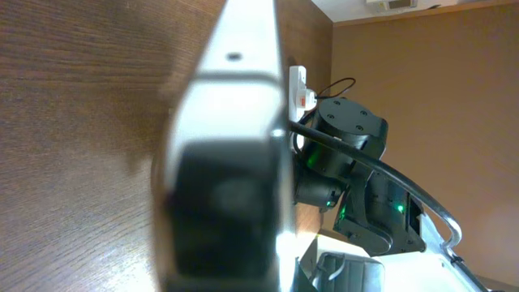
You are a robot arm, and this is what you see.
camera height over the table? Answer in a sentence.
It's 25.5 cm up.
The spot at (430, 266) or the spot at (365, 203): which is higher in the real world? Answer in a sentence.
The spot at (430, 266) is higher.
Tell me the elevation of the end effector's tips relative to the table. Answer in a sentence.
The tips are 21.3 cm up.
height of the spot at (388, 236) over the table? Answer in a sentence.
Its height is 25.3 cm.
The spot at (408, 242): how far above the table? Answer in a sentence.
It's 27.2 cm up.
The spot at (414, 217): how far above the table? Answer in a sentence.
Its height is 27.6 cm.
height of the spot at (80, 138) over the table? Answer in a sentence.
It's 0.0 cm up.
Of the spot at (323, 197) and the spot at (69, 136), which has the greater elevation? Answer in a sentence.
It's the spot at (323, 197).
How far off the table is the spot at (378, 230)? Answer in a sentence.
Its height is 24.3 cm.
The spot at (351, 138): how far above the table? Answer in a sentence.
Its height is 21.6 cm.
